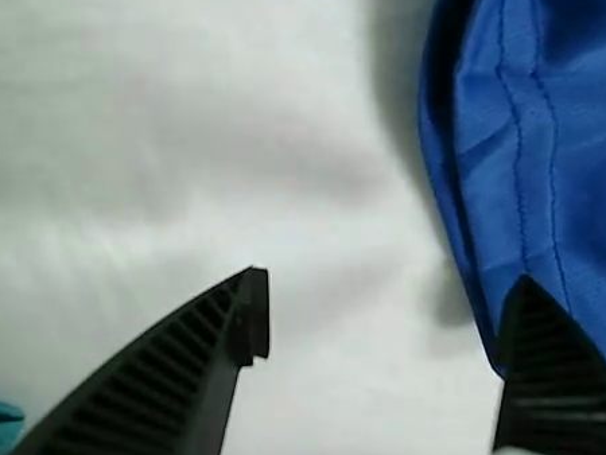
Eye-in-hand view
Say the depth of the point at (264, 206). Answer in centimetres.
13.9 centimetres
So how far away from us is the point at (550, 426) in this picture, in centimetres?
8.7 centimetres
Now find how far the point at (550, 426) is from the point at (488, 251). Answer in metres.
0.060 metres
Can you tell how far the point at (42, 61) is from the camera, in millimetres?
112 millimetres
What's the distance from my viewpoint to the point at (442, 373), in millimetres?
187 millimetres
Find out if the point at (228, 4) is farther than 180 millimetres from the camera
No
